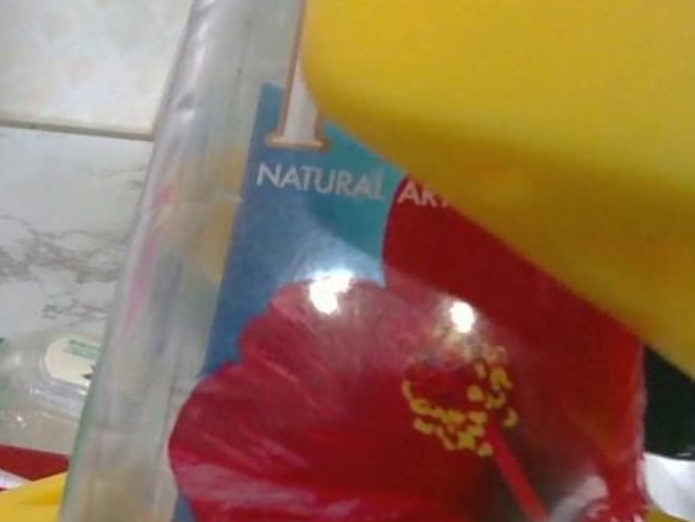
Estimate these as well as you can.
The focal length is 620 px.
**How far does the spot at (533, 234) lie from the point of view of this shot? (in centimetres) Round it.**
The depth is 5cm.

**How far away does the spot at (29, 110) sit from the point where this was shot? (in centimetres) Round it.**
It's about 50cm away.

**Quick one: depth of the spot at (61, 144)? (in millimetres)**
It's about 507mm away.

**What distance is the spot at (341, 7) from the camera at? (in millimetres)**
Around 44mm.

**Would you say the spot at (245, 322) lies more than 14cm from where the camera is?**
no

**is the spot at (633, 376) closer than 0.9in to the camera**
no

